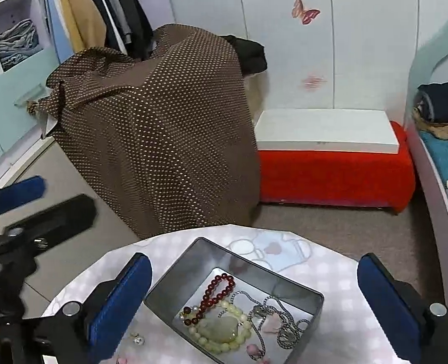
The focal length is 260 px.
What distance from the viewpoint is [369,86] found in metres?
1.005

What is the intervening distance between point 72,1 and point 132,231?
1016 mm

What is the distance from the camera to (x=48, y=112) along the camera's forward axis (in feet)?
2.166

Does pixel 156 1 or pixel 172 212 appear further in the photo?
pixel 156 1

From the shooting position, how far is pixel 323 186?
1.057 meters

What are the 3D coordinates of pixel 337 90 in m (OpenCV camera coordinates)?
(0.530, -0.441, 1.085)

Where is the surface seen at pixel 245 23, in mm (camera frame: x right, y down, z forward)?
(80, -722, 1013)

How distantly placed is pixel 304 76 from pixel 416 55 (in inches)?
22.03

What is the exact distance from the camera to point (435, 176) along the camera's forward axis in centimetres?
67.0

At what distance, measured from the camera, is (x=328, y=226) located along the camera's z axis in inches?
43.36

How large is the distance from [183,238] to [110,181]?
2.009ft

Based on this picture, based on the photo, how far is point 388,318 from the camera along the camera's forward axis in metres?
0.069

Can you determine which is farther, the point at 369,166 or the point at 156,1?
the point at 156,1

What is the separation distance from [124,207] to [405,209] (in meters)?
1.273

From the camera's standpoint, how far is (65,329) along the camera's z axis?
2.24 inches

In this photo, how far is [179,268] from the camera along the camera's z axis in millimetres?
252

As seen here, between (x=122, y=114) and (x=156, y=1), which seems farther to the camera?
(x=156, y=1)
